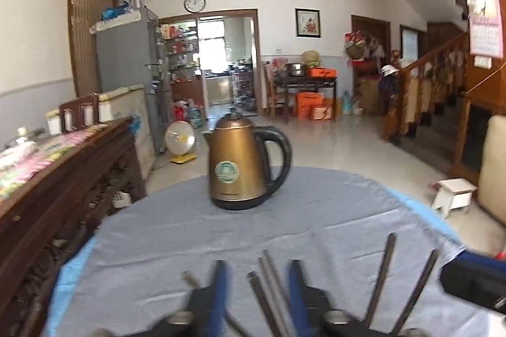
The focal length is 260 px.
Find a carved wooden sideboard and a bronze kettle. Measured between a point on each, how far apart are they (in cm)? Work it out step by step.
Carved wooden sideboard: pixel (41, 215), depth ~ 39.6 cm
Bronze kettle: pixel (241, 168), depth ~ 60.4 cm
Offset in the image plane ~ 40.6 cm
Depth offset = 60.4 - 39.6 = 20.8 cm
Straight-line distance = sqrt(offset in the image plane**2 + depth offset**2) = sqrt(40.6**2 + 20.8**2) = 45.6 cm
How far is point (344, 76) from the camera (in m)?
4.519
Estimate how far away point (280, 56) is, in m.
4.255
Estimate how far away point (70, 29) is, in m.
1.673
